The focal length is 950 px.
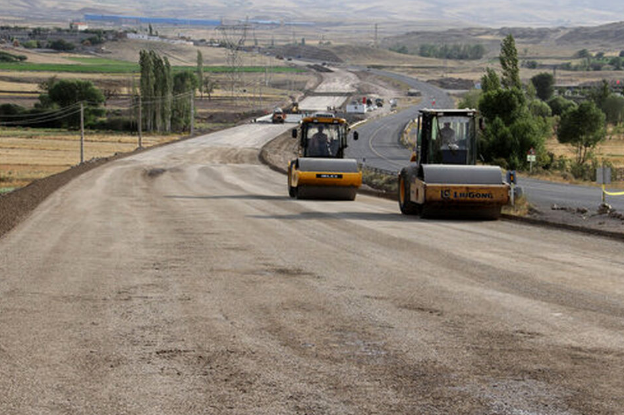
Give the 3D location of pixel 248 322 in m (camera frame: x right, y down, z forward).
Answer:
(-0.89, 1.62, 13.38)

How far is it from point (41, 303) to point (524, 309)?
24.5ft

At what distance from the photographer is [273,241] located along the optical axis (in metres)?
23.6

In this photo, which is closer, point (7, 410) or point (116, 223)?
point (7, 410)

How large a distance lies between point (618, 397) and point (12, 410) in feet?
20.1

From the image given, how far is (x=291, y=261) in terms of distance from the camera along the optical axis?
19720 millimetres

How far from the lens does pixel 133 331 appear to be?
12.9 metres

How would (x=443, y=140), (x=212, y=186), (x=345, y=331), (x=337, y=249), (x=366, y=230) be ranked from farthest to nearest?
(x=212, y=186) → (x=443, y=140) → (x=366, y=230) → (x=337, y=249) → (x=345, y=331)

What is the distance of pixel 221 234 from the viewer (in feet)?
82.3

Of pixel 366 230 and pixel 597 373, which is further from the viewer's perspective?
pixel 366 230

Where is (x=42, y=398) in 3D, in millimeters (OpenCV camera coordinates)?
(-2737, 1944, 9699)

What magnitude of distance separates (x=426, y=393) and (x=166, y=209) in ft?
86.5

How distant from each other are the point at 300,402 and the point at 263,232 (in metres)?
16.4

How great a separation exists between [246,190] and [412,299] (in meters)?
36.1

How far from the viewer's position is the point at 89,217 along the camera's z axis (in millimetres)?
31730

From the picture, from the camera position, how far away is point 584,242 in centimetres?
2456

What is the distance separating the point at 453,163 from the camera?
3186 cm

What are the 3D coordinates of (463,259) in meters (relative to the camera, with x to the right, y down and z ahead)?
(3.21, 1.11, 20.07)

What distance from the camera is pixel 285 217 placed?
1218 inches

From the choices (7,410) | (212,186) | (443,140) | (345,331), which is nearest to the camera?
(7,410)

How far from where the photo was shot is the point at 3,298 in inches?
605

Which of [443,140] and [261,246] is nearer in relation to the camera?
[261,246]

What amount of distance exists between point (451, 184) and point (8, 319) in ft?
60.4
